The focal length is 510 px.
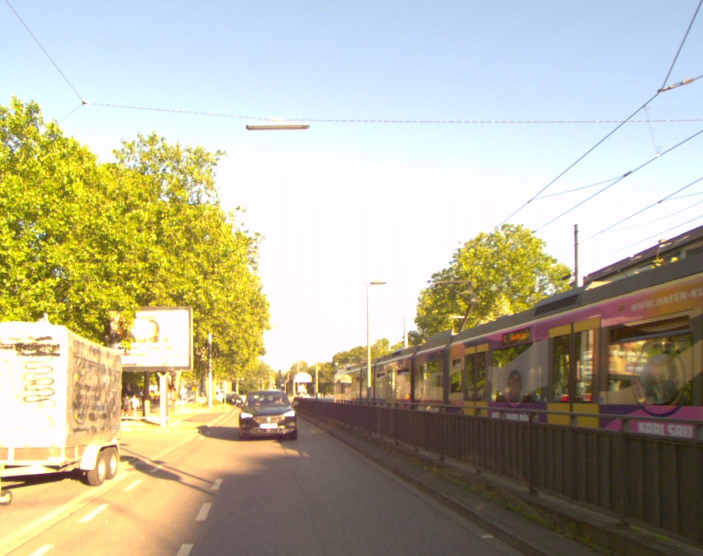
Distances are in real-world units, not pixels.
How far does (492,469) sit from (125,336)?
18.7 metres

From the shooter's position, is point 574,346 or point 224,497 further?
point 574,346

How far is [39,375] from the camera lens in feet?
21.9

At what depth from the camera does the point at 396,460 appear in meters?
10.5

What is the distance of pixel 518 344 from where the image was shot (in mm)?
12062

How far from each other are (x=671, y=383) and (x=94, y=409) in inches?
337

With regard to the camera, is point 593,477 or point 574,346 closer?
point 593,477

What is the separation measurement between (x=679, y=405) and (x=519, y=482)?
2885 mm

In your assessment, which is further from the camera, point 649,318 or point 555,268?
point 555,268

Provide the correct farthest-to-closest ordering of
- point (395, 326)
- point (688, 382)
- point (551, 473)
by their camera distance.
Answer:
point (395, 326) → point (688, 382) → point (551, 473)

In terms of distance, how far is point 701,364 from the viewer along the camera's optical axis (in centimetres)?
730

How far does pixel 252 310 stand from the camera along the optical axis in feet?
130

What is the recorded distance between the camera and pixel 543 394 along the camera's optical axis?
34.9 feet

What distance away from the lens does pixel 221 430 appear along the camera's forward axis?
69.1 ft

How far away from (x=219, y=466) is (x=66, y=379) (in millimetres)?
4748

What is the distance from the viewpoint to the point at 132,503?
6.95m

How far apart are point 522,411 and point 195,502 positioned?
7.36m

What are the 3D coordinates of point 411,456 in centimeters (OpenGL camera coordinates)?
(116, -349, -998)

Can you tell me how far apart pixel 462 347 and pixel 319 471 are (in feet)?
21.4

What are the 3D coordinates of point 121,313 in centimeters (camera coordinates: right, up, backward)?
(-953, -128, -2004)

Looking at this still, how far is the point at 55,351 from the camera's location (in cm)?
682

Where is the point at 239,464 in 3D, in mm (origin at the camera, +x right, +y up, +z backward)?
(-2563, -4191, -10955)

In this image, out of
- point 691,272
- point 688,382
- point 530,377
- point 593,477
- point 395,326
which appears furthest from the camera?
point 395,326
